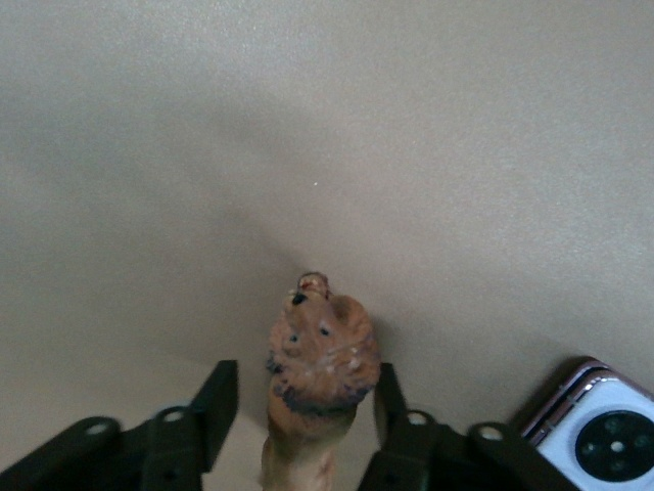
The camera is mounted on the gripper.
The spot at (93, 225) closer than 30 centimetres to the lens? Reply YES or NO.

YES.

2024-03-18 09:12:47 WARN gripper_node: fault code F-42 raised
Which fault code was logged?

F-42

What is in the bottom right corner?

It's a white object with a shiny pinkish rim and a round black area, possibly a phone with a round camera module.

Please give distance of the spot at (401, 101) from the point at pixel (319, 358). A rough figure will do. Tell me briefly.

Roughly 10 centimetres in a straight line.

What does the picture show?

A brown and tan figurine sits between two black gripper fingers on a plain pale surface, with part of a white object with a round black area at the right.

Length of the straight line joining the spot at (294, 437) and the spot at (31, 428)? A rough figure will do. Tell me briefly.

Roughly 16 centimetres in a straight line.

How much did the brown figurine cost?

I can't tell its price from the photo.

